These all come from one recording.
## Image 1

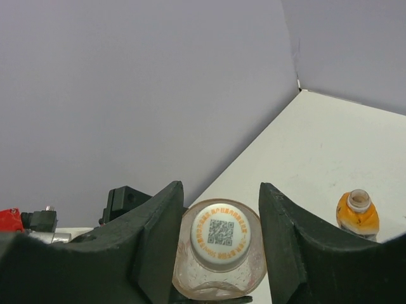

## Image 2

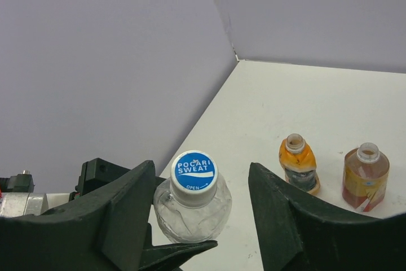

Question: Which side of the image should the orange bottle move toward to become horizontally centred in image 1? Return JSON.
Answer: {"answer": "left"}

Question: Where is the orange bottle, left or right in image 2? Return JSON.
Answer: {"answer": "right"}

